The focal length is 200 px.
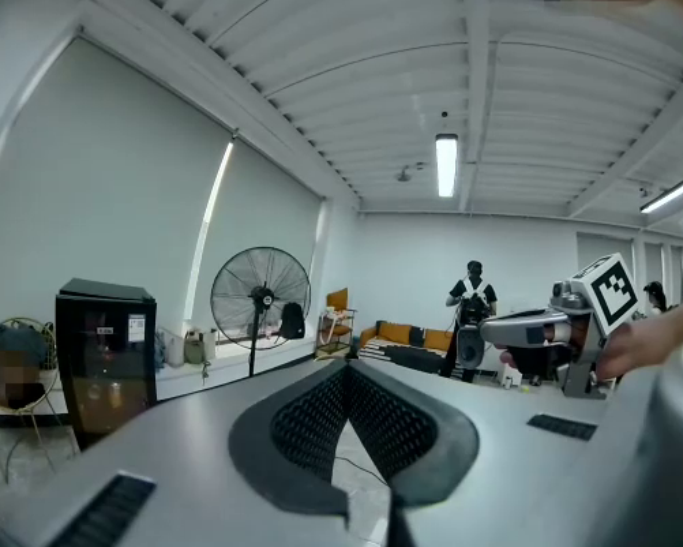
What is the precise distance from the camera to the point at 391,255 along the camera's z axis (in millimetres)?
3608

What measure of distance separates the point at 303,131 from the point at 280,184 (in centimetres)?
69.9

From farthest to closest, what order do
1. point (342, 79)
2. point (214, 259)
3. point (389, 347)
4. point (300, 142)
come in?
point (389, 347)
point (300, 142)
point (214, 259)
point (342, 79)

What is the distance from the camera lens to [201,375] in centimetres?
151.7

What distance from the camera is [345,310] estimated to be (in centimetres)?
349.1

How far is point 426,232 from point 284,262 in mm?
2748

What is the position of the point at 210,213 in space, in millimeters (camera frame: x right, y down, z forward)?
(-1201, -529, 1656)

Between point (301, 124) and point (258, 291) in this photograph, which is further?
point (301, 124)

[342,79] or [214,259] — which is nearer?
[342,79]

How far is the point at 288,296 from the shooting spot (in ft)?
5.565

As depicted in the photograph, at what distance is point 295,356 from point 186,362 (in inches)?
59.47

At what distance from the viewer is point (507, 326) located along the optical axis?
0.189 meters

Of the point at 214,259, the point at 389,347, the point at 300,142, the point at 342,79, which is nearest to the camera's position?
the point at 342,79

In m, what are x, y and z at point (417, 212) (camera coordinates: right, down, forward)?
(1.385, -1.106, 3.466)

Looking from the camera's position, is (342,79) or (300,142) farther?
(300,142)

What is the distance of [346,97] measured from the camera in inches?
58.14

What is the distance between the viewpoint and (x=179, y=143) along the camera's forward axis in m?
1.237

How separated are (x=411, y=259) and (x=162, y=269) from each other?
3387 mm

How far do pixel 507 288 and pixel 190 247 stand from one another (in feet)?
13.653

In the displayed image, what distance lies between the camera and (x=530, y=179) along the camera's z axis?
197.6 centimetres

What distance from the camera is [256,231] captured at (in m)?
2.161

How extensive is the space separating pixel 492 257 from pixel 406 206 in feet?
5.699

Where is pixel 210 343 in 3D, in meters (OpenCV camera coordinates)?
(-1.154, 0.629, 1.625)
